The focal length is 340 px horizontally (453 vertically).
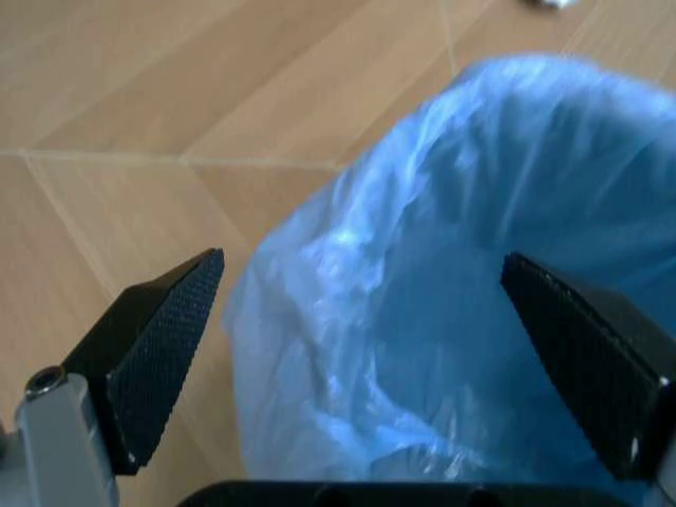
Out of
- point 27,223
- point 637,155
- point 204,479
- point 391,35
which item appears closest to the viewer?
point 637,155

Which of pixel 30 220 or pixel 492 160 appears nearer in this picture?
pixel 492 160

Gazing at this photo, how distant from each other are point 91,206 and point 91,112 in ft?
0.382

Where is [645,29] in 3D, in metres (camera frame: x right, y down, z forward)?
(0.575, -0.313, 0.620)

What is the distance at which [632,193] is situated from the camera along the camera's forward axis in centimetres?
19.5

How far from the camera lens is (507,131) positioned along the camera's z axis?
182 mm

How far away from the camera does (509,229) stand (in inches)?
8.73

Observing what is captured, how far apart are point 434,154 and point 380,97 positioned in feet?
1.150

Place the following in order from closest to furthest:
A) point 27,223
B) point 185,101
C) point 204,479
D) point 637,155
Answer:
point 637,155
point 204,479
point 27,223
point 185,101

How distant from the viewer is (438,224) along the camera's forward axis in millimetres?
228

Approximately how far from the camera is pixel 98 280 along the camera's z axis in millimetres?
384

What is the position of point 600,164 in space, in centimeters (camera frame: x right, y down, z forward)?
(15.5, -4.0, 19.5)

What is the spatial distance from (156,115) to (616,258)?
0.513 metres

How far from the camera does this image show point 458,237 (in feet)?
0.768

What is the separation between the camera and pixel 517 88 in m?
0.186

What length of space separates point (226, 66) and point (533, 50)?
0.510 metres

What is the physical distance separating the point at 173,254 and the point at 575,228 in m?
0.391

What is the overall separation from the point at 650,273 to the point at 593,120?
71mm

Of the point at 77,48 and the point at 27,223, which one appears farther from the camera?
the point at 77,48

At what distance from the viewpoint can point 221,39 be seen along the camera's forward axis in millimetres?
525

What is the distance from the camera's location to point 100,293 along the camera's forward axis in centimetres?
37.9

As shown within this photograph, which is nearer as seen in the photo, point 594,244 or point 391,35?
point 594,244

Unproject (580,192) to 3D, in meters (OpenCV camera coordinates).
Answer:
(0.144, -0.028, 0.197)
